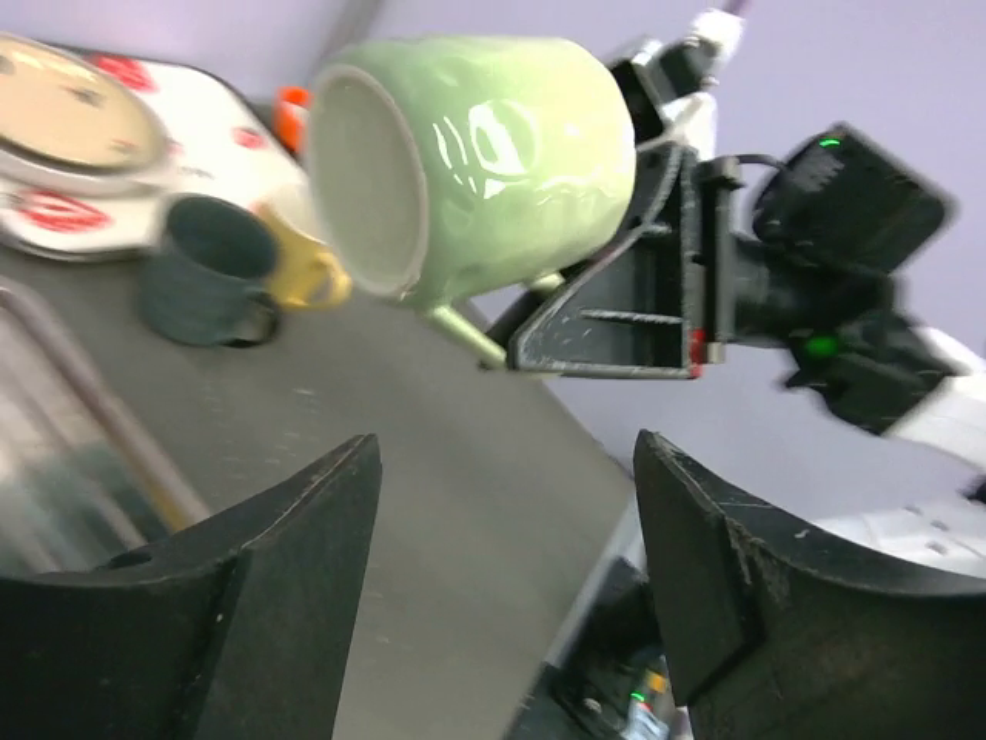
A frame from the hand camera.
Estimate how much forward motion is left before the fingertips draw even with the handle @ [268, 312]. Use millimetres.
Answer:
267
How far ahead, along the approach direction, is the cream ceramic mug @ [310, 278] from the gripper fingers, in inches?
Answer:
13
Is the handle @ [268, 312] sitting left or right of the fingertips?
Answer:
left
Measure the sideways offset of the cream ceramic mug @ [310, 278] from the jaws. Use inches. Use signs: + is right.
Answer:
-7
